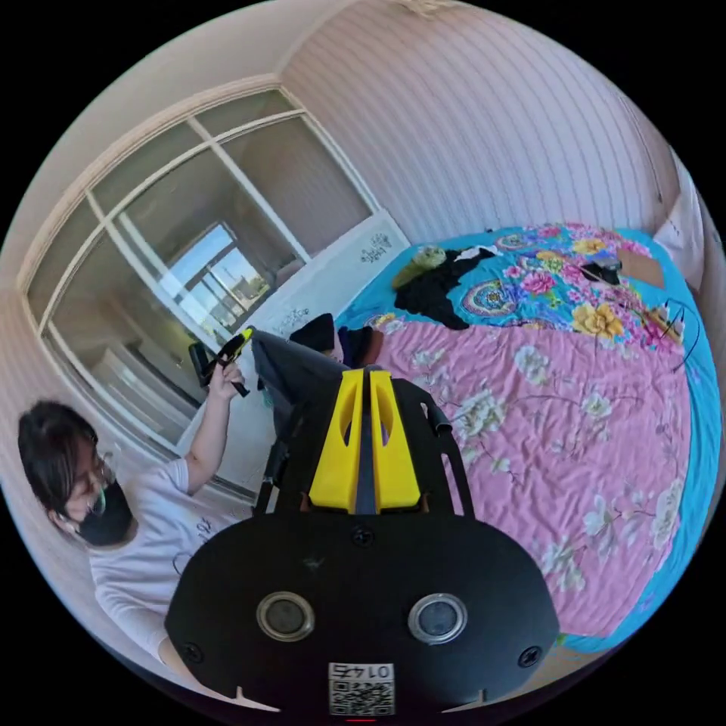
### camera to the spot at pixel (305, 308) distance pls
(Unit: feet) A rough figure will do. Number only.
5

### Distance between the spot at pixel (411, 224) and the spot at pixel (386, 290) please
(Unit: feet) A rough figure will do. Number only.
3

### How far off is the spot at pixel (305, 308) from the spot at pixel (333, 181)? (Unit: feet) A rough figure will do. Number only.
5

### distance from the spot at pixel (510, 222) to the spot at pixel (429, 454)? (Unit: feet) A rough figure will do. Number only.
7

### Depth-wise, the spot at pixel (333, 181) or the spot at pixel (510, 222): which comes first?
spot at pixel (510, 222)

